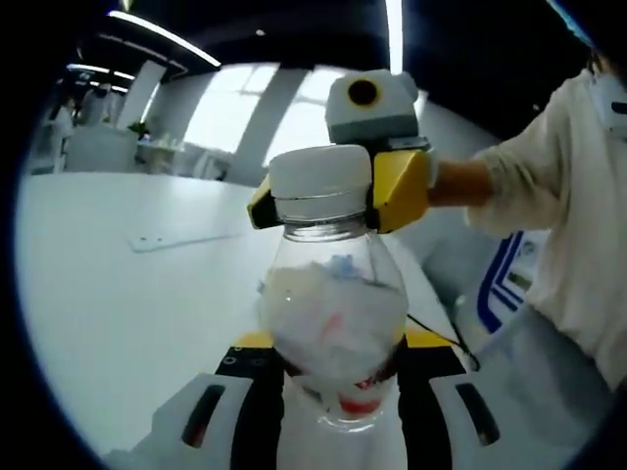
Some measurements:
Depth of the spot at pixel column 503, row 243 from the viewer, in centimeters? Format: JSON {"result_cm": 170.3}
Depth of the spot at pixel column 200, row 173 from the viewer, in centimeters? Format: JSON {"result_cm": 232.7}
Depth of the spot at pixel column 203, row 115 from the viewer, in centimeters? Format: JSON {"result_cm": 281.9}
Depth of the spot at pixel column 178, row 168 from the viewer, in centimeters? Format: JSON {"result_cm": 199.8}
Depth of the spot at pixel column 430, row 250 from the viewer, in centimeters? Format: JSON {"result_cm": 216.3}
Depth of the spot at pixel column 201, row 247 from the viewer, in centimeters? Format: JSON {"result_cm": 32.7}
